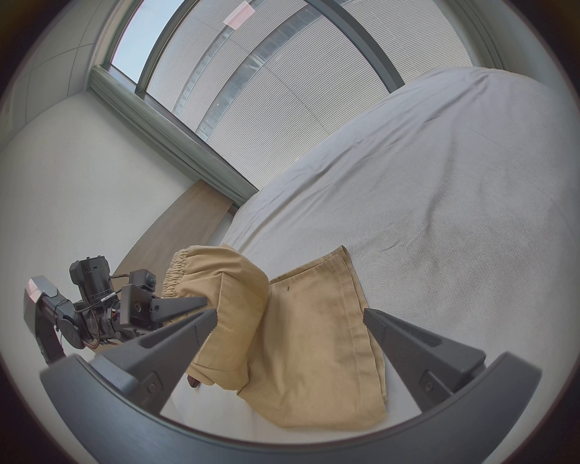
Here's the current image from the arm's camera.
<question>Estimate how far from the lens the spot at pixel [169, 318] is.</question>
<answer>approximately 144 millimetres</answer>
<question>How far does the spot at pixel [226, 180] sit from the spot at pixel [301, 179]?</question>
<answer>approximately 859 millimetres</answer>
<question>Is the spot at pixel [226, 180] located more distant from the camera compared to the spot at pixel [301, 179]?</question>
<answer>yep</answer>
